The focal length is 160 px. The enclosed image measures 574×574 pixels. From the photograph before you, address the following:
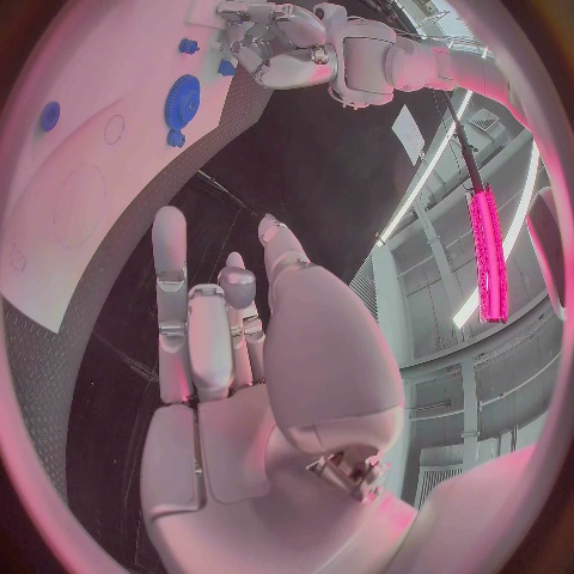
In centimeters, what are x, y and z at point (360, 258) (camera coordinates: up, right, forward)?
(17.0, 60.4, 114.8)

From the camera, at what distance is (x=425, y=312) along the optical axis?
2010mm

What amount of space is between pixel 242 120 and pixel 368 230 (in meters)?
1.00

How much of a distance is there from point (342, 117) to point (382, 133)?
284 millimetres

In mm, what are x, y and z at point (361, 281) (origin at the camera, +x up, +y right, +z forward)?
(43, 881, 1653)

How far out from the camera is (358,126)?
2.353 ft

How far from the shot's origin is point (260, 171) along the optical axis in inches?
32.41

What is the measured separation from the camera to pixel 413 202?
1.98 m

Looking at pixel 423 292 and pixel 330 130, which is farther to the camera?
pixel 423 292

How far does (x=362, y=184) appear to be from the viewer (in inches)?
35.01

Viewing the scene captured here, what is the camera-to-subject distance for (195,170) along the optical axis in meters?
0.29

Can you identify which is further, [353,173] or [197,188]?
[353,173]

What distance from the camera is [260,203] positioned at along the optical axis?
35.51 inches

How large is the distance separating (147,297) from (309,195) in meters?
0.95

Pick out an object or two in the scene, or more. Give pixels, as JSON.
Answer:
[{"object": "gear", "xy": [181, 97]}]

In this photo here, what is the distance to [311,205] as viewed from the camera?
0.94m

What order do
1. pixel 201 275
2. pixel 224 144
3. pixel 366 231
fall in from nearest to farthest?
pixel 224 144, pixel 201 275, pixel 366 231

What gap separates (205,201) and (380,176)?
1088 millimetres
